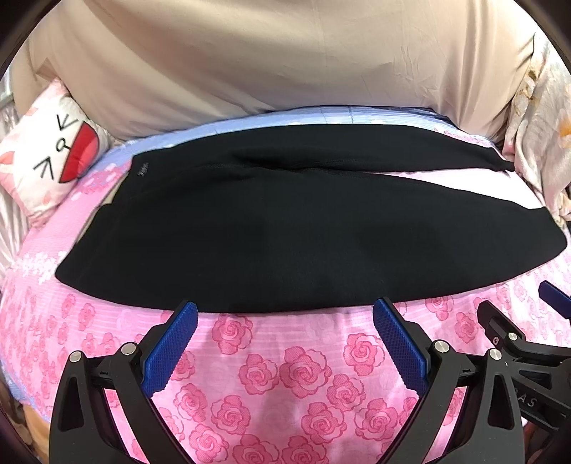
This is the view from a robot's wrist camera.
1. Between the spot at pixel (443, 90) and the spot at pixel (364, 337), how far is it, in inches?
about 22.2 inches
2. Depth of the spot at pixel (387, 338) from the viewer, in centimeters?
about 9.1 centimeters
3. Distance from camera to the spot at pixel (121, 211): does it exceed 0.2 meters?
yes
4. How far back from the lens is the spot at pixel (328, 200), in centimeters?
about 23.8 centimeters
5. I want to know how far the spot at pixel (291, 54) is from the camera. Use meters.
about 0.306 meters
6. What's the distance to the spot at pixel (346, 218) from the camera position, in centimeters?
about 22.0 centimeters
